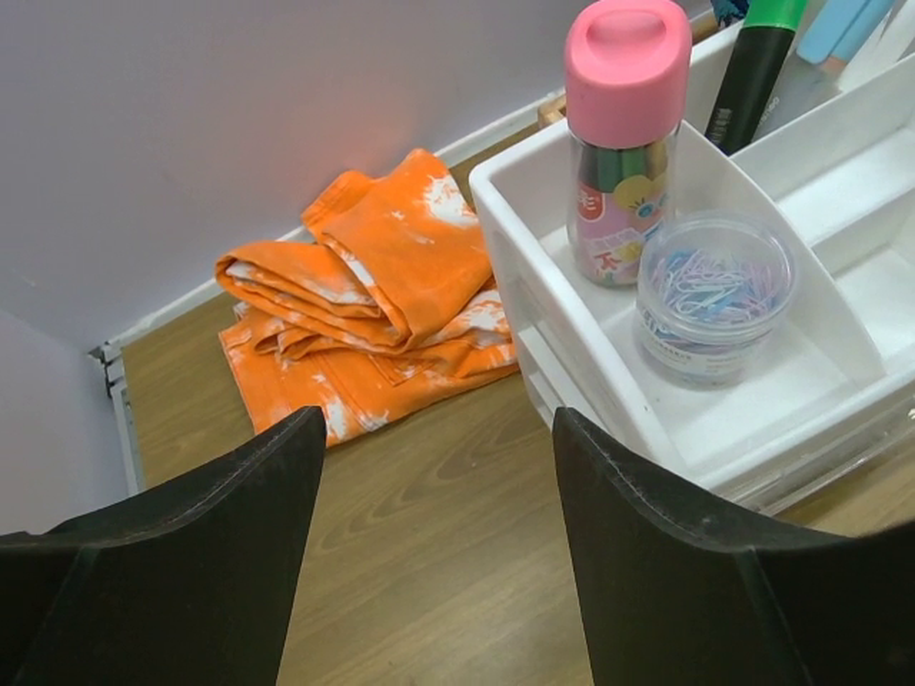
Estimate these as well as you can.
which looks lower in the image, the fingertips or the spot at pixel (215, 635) The spot at pixel (215, 635)
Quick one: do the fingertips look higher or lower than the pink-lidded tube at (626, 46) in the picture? Lower
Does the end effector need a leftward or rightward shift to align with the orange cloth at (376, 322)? left
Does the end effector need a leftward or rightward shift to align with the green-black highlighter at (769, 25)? right
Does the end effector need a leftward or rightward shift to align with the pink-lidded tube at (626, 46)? right
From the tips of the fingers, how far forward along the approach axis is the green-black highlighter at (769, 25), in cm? 18
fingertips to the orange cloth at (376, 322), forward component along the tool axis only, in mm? 254
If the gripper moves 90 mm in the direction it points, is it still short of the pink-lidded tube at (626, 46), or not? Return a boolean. True
